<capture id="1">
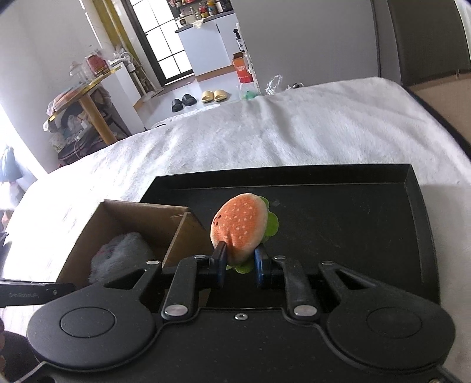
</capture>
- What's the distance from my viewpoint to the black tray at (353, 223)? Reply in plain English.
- The black tray at (353, 223) has a depth from the camera of 216 millimeters.
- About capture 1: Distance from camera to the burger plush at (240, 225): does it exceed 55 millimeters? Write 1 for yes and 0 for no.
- 1
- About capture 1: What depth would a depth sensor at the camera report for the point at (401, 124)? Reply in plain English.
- The point at (401, 124) appears at a camera distance of 292 millimeters.
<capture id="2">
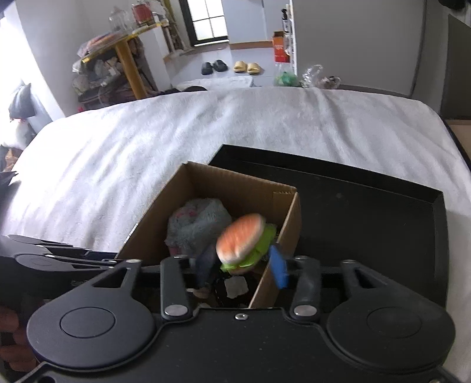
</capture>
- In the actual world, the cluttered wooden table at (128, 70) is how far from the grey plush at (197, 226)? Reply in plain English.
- In the real scene, the cluttered wooden table at (128, 70) and the grey plush at (197, 226) are separated by 1088 millimeters, point to point.
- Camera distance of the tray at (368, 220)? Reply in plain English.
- The range from the camera to the tray at (368, 220) is 264 millimeters.
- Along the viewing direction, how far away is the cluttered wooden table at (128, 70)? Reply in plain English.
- Along the camera's viewing axis, the cluttered wooden table at (128, 70) is 890 millimeters out.
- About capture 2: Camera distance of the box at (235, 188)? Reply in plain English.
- The depth of the box at (235, 188) is 244 millimeters.
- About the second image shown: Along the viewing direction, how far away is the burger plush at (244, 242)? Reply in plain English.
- In camera coordinates, the burger plush at (244, 242) has a depth of 120 millimeters.
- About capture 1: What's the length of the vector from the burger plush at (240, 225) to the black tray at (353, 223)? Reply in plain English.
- Measured point to point, the burger plush at (240, 225) and the black tray at (353, 223) are 154 millimeters apart.
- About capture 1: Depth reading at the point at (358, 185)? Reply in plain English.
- The image puts the point at (358, 185) at a depth of 244 millimeters.
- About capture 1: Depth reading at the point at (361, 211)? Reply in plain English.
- The z-distance from the camera to the point at (361, 211) is 222 millimeters.
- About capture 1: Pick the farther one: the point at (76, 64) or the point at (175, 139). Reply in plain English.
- Of the point at (76, 64) and the point at (175, 139), the one farther from the camera is the point at (76, 64).
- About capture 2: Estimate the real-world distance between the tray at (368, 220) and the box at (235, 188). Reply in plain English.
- As the crow flies, the tray at (368, 220) to the box at (235, 188) is 186 millimeters.
